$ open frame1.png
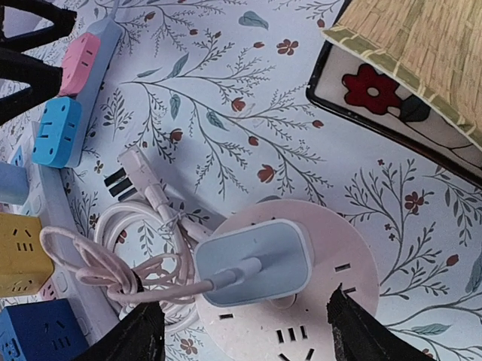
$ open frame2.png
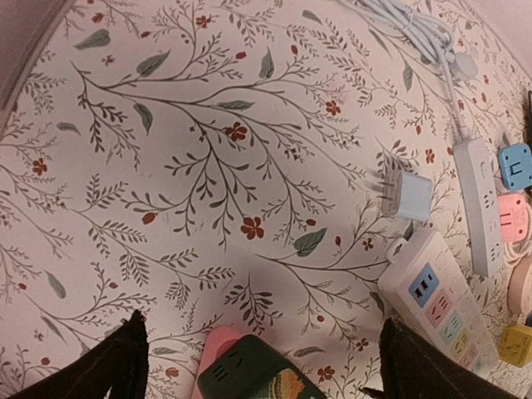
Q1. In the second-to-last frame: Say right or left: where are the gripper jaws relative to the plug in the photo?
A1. right

